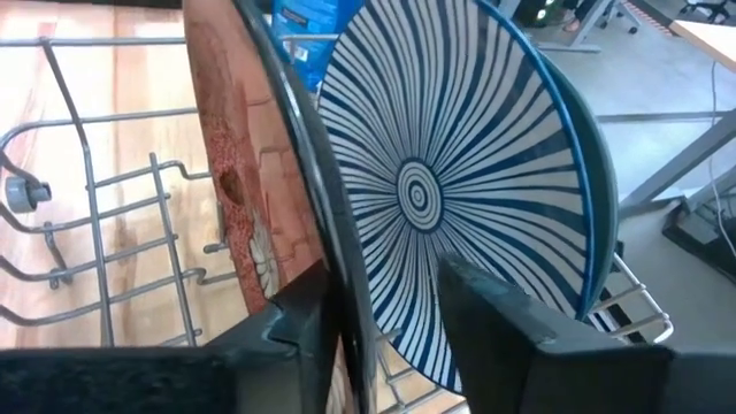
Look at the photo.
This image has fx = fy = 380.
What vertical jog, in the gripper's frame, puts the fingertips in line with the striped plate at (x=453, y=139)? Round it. 0.02 metres up
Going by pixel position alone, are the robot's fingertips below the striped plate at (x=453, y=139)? yes
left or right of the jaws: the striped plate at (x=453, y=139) right
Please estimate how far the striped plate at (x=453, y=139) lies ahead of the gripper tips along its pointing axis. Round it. 0.08 metres
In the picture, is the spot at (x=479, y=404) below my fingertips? yes
